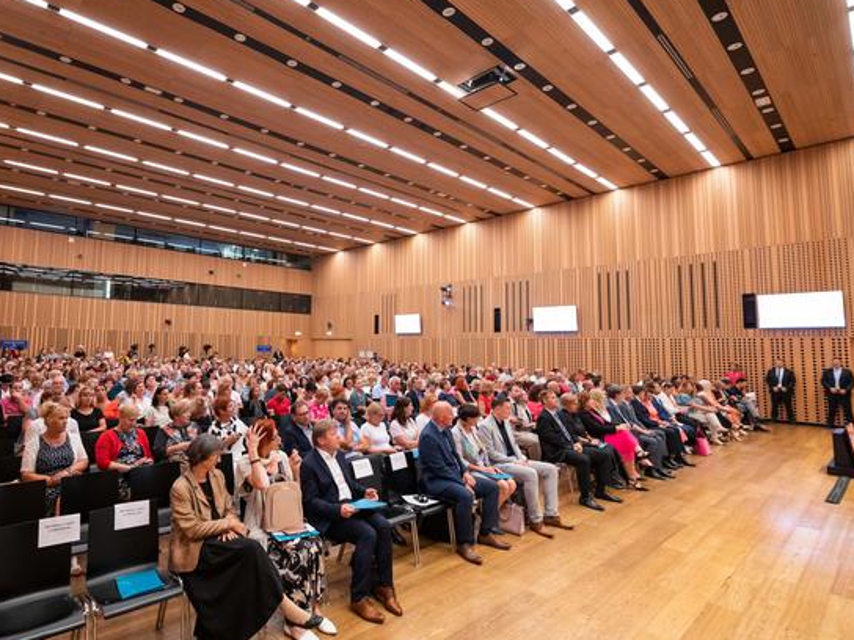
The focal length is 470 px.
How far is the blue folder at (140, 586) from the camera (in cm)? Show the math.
Edges: (116, 589), (161, 578)
Real size: about 25.5 cm
Size in pixels = sqrt((161 - 116)^2 + (589 - 578)^2) = 46 px
Distance from the camera = focal length * real size / size in pixels = 470 * 25.5 / 46 = 260.5 cm
